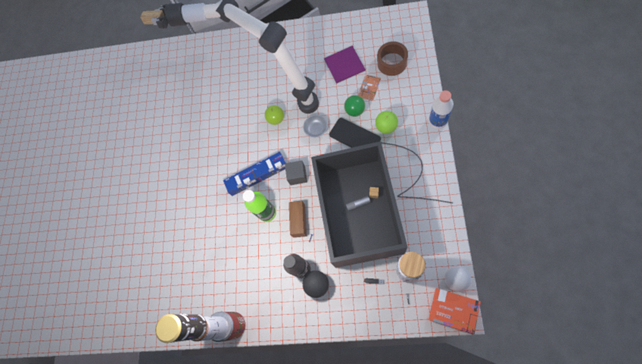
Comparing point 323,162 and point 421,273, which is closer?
point 421,273

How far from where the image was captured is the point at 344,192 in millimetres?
1209

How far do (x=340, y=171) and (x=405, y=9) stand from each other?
24.71 inches

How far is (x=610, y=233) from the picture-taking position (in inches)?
70.98

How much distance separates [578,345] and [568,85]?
1.242 m

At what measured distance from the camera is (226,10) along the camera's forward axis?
122.7cm

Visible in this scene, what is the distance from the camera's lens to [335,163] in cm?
118.3

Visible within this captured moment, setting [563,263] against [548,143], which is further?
[548,143]

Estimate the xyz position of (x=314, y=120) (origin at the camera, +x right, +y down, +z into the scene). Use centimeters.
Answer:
(-2.1, -19.6, 129.3)

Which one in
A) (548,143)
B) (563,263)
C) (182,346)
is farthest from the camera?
(548,143)

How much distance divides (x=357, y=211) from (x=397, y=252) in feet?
0.589

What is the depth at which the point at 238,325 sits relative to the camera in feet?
3.517

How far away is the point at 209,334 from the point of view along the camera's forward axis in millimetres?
916

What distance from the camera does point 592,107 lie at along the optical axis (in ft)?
6.546

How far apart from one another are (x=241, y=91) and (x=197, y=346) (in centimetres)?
81.1

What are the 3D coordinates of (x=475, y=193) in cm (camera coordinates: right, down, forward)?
(74.3, 5.7, 194.2)

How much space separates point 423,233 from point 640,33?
1890mm

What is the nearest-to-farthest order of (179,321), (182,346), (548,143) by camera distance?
1. (179,321)
2. (182,346)
3. (548,143)

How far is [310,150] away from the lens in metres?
1.270

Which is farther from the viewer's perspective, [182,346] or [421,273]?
[182,346]

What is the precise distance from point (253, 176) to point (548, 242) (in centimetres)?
140.6

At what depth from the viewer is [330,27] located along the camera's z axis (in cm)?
140.6

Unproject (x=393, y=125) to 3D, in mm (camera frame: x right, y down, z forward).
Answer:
(216, -168, 1202)
